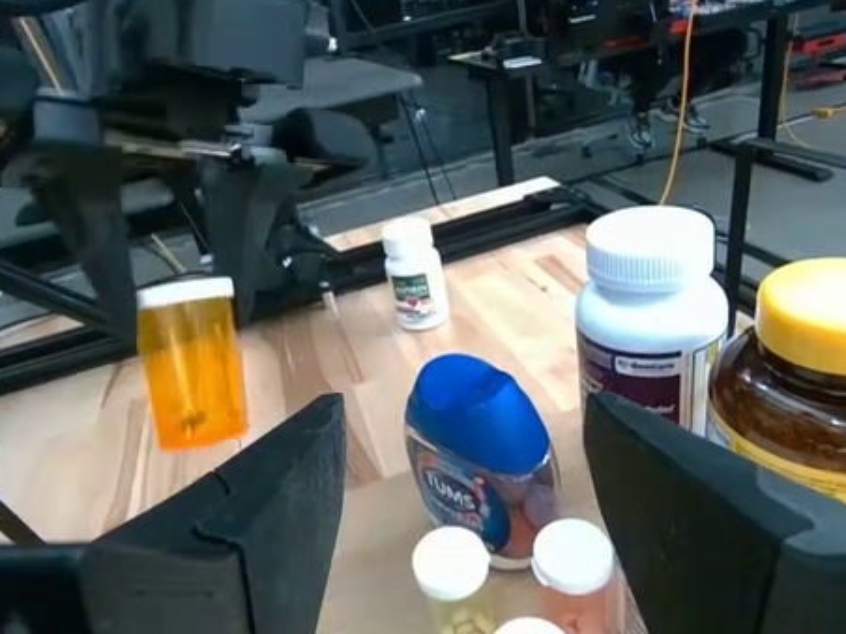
Would turning the camera right reduce the error in centring the white bottle @ (654,311)? Yes.
In a horizontally flipped copy of this photo, is the blue-capped bottle @ (478,444) to the left or right of the white cap @ (650,253)? Right.
Someone behind the camera is looking at the blue-capped bottle @ (478,444). Which way should they turn their head to see the white bottle @ (654,311), left or right? Right.
Reading the image line by line, starting at the top like a page of text, which of the blue-capped bottle @ (478,444) or the white bottle @ (654,311) comes earlier? The white bottle.
To find the white cap @ (650,253) in a copy of this photo flipped top-to-bottom, should you look on the left or right? Right.
